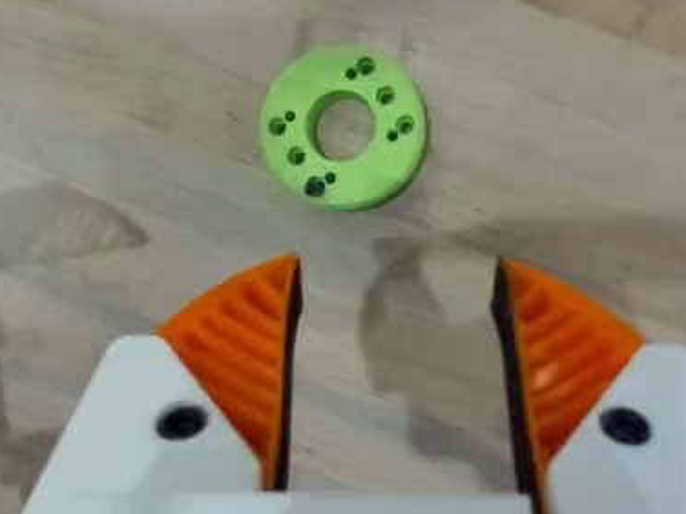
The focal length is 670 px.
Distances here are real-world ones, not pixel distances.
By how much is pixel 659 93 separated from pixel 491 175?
10.0cm

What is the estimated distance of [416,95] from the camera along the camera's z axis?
34.9cm

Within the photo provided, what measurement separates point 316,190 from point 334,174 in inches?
0.59

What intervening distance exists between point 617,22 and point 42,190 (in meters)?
0.341

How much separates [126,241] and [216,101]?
97 millimetres

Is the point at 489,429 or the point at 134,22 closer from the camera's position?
the point at 489,429

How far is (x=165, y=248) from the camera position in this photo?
0.393m

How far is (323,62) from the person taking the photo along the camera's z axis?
14.02 inches

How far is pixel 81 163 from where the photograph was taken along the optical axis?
40.0cm

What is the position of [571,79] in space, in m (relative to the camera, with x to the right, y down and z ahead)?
(0.125, -0.097, 0.353)

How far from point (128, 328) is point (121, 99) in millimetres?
134

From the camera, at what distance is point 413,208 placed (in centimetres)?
36.9

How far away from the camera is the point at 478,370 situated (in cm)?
36.5

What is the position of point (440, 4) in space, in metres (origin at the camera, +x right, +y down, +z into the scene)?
(0.054, -0.141, 0.364)

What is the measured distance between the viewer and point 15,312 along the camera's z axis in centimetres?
41.1

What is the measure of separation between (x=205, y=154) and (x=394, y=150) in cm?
11.3

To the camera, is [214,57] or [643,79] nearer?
[643,79]

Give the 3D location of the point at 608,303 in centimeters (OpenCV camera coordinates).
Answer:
(14.4, 2.5, 35.4)

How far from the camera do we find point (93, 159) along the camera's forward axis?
0.399 m

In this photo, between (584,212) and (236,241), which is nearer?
(584,212)

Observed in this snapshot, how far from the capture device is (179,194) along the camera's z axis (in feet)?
1.282
